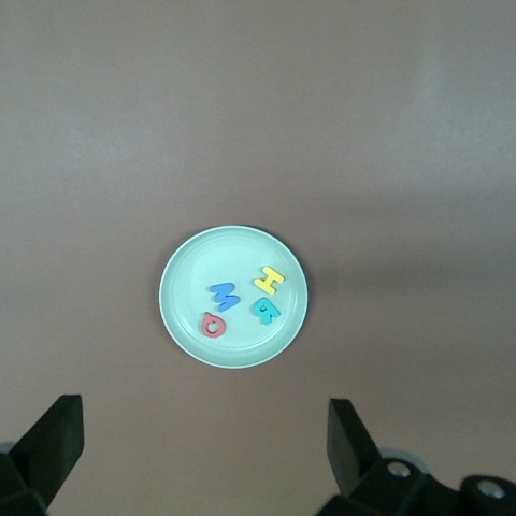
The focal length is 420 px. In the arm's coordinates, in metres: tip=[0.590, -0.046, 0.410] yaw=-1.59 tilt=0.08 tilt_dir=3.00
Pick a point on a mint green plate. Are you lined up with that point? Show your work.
Mint green plate: pixel (223, 255)
Spot straight below the gripper: (227, 258)
Error right in the picture ≈ -0.006 m
Error up in the picture ≈ 0.005 m
Picture right, in the arm's axes = (cos(yaw), sin(yaw)) = (cos(-1.59), sin(-1.59)) = (-0.019, -1.000)
Picture up, in the arm's axes = (-sin(yaw), cos(yaw)) = (1.000, -0.019)
Move = error right × picture right + error up × picture up = -0.006 × (-0.019, -1.000) + 0.005 × (1.000, -0.019) = (0.005, 0.006) m
Goal = tip + move = (0.590, -0.046) + (0.005, 0.006) = (0.595, -0.040) m
Length of the move = √(0.005² + 0.006²) = 0.008 m
Lined up (within 0.02 m)? 0.008 < 0.02, so yes
